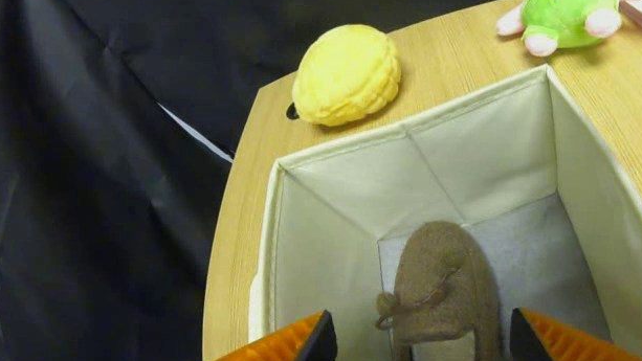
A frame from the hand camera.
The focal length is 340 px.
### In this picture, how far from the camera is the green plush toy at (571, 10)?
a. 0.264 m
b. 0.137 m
a.

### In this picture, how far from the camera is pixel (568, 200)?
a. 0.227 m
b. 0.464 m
a.

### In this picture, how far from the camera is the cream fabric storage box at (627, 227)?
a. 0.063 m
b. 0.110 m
b.

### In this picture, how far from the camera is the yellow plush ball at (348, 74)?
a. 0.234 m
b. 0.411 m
b.

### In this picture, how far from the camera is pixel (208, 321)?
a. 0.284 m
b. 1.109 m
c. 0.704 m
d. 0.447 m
d.

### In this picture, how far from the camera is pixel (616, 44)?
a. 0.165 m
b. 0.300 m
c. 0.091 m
b.

